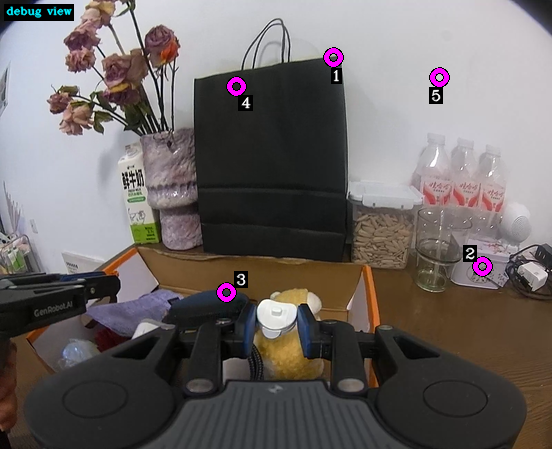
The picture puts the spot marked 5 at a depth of thirty-one centimetres.
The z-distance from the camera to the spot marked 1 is twenty-seven centimetres.
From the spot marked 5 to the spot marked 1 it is twenty-three centimetres.
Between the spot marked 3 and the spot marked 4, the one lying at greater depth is the spot marked 4.
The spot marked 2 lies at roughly thirty-one centimetres from the camera.
